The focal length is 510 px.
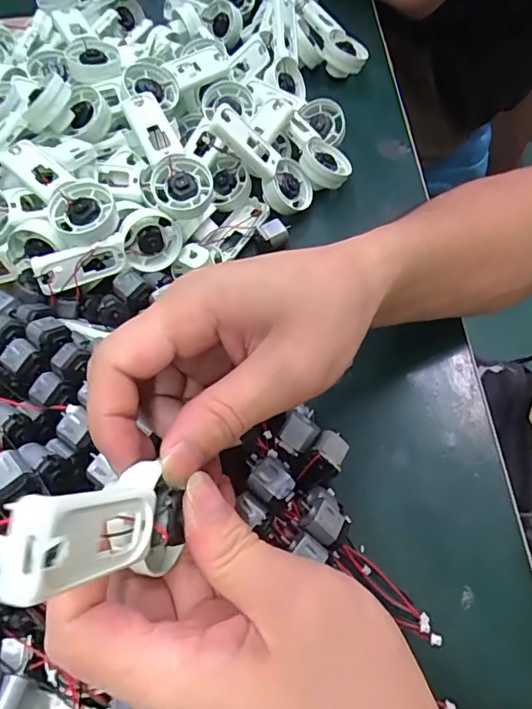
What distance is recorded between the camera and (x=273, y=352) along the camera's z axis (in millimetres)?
191

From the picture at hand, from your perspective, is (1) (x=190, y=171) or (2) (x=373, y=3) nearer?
(1) (x=190, y=171)

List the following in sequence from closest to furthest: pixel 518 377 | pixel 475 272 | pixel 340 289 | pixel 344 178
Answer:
pixel 340 289
pixel 475 272
pixel 344 178
pixel 518 377

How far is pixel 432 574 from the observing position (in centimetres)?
28.1

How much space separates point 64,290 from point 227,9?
33.4cm

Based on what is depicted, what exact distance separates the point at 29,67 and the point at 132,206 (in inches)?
6.08

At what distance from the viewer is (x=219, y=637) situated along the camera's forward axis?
155mm

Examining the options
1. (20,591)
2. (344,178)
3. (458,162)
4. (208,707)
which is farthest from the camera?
(458,162)

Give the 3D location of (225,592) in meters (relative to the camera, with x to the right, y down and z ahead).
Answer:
(-0.014, 0.080, 0.172)

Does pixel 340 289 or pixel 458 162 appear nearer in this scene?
pixel 340 289

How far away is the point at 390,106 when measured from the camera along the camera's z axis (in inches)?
17.36

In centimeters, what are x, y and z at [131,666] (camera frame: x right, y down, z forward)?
(-3.9, 8.9, 14.7)

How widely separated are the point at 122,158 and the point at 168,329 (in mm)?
228

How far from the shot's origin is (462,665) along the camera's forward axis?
255 mm

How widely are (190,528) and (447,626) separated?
0.171m

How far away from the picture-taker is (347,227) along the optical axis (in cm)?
41.0

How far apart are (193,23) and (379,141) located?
0.689 feet

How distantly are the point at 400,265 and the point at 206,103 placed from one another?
0.789ft

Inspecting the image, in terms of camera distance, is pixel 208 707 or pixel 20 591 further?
pixel 208 707

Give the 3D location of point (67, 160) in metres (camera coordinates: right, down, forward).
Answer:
(-0.126, -0.123, 0.325)

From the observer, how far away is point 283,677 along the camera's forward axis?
14.3 centimetres

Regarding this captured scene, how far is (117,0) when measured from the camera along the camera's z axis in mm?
471

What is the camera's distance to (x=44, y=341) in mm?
292
